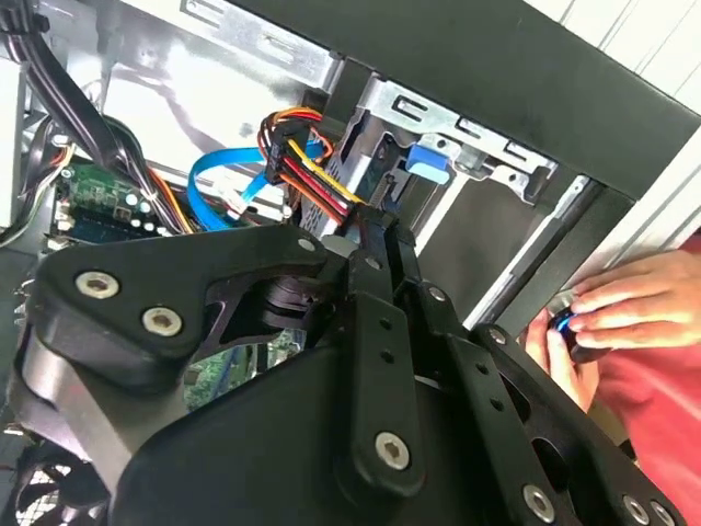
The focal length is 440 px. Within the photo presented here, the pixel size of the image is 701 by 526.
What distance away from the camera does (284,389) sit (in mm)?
73

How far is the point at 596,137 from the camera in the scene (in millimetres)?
155

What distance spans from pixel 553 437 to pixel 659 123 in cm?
12.8

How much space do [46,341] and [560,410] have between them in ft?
0.330

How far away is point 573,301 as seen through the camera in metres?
0.433

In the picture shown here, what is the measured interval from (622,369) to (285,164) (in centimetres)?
70.8

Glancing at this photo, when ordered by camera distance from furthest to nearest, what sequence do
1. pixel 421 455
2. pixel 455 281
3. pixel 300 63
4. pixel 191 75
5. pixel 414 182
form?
pixel 191 75, pixel 455 281, pixel 414 182, pixel 300 63, pixel 421 455

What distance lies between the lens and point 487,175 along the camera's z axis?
0.580ft

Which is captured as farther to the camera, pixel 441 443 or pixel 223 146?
pixel 223 146

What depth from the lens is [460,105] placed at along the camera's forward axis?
14.3 centimetres

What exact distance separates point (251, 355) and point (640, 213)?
37.8cm

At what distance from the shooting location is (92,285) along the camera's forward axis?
0.223 feet

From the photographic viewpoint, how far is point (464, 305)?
0.806ft

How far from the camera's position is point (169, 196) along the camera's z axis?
258mm

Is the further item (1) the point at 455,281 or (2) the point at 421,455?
(1) the point at 455,281

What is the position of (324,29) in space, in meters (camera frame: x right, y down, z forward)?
(-0.007, -0.067, 0.125)

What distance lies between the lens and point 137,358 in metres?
0.064

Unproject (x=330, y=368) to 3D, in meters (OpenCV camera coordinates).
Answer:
(-0.003, 0.020, 0.082)

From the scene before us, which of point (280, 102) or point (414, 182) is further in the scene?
point (280, 102)

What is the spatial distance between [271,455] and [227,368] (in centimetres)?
37.2

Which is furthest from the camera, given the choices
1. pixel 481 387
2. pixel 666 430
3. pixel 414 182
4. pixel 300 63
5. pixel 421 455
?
pixel 666 430

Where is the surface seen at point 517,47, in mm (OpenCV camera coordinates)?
(53, -67, 134)

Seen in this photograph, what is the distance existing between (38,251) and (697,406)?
0.772m
